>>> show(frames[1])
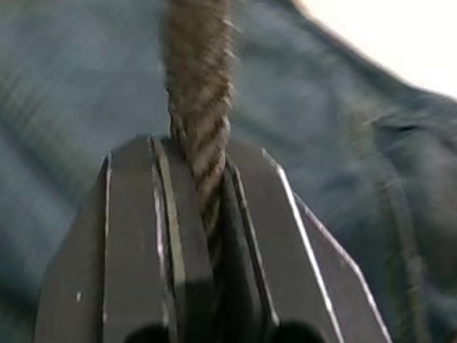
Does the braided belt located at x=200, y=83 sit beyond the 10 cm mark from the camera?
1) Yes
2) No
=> 2
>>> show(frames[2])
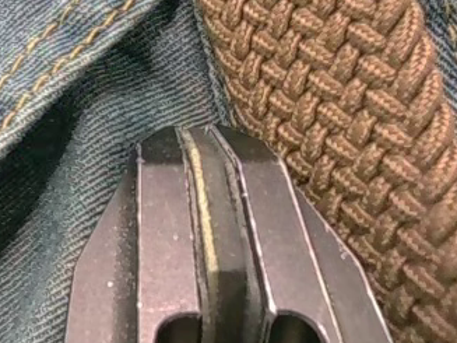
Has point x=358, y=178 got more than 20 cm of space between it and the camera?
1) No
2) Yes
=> 1
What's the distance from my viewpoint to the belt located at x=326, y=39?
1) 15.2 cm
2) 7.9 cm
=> 2
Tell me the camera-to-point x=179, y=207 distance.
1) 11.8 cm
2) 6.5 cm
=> 2
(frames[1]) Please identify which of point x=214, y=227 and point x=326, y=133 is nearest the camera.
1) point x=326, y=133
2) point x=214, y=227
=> 2
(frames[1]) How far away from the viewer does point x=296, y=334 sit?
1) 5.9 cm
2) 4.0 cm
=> 1
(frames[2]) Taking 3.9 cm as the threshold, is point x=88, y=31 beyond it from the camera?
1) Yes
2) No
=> 1
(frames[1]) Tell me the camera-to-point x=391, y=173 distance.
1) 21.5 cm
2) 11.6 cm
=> 1
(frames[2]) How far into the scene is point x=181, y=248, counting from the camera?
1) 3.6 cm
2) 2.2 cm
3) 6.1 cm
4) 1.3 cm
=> 3
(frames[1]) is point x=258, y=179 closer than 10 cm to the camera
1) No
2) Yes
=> 2
